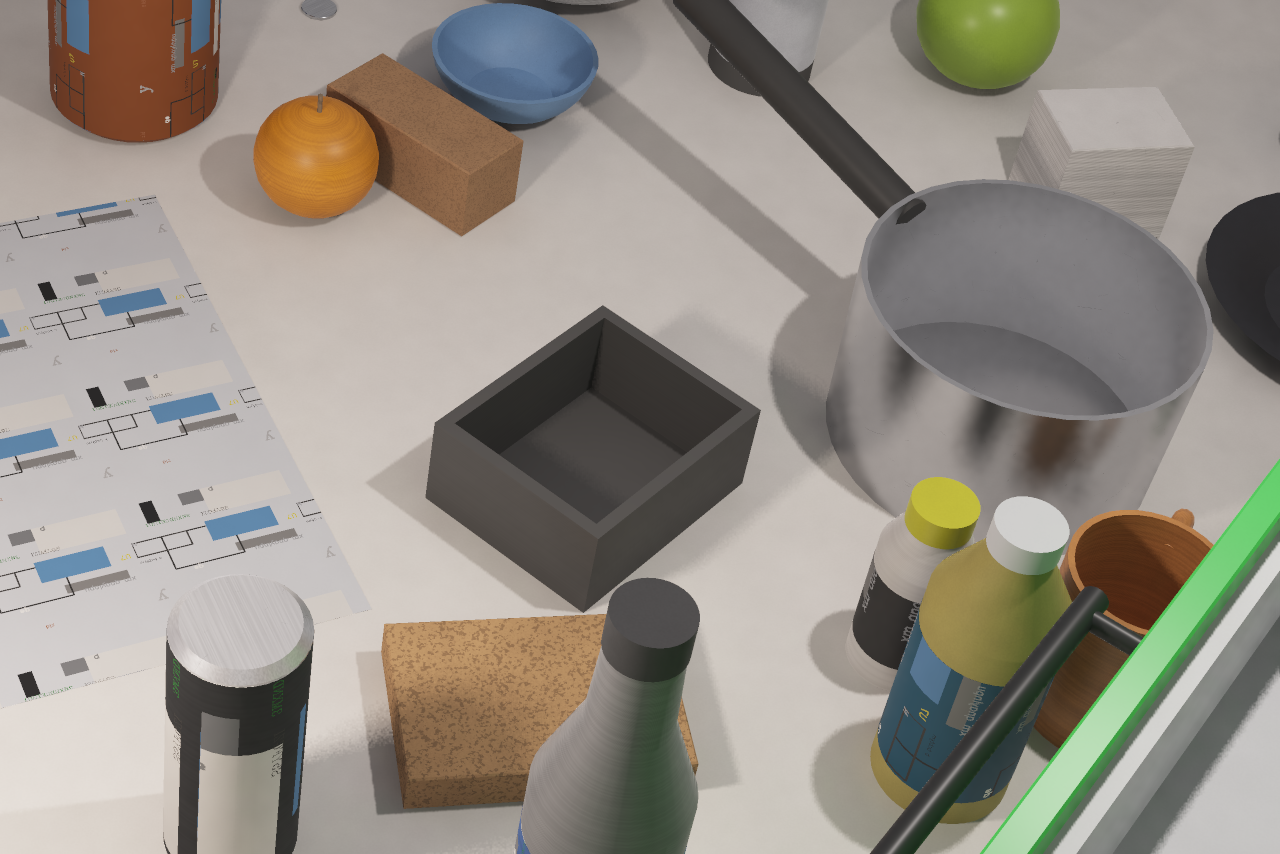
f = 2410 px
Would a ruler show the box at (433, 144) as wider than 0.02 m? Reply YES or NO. YES
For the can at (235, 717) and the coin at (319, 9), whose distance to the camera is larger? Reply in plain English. The coin is the more distant one.
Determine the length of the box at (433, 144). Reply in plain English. My estimate is 0.11 m.
